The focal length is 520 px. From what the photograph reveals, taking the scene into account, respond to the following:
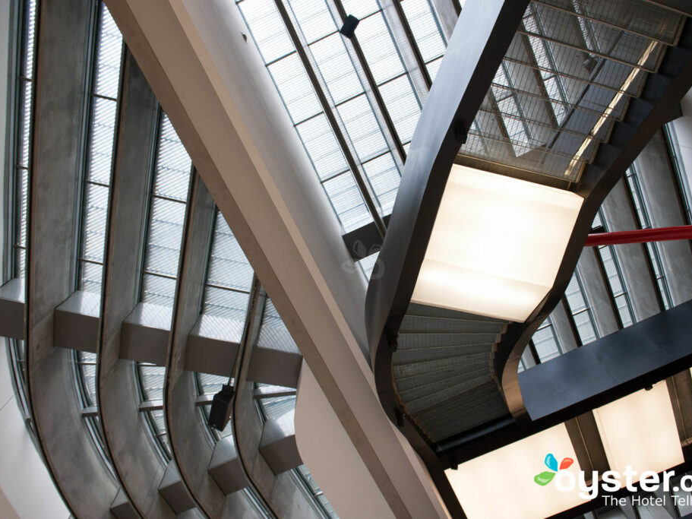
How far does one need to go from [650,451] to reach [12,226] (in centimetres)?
1008

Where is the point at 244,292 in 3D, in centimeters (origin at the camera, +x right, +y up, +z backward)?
(-170, -55, -877)

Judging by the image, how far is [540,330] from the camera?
10151 millimetres

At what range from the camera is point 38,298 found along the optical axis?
7.68 m

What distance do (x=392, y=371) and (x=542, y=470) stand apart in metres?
2.99

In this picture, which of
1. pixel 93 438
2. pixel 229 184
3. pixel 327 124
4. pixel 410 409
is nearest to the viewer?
pixel 229 184

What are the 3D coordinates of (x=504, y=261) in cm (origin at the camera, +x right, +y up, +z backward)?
(126, -2, -409)

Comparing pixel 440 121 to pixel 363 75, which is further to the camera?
pixel 363 75

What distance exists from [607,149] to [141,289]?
7589 millimetres

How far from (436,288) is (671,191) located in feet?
18.6

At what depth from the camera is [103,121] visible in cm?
745

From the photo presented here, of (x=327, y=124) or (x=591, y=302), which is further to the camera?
(x=591, y=302)

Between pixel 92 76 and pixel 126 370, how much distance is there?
17.2ft

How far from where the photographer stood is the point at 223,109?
4337 millimetres

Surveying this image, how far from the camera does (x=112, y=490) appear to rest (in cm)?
1187

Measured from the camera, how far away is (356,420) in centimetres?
627

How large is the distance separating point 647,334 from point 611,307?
2178 mm

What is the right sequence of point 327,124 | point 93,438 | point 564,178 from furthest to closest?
1. point 93,438
2. point 327,124
3. point 564,178

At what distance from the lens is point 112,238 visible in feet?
22.1

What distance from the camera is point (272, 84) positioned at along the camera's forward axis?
270 inches

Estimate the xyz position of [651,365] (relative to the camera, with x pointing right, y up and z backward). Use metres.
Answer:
(3.85, -1.34, -6.43)

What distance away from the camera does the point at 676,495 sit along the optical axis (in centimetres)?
1265

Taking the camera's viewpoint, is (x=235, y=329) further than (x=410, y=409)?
Yes
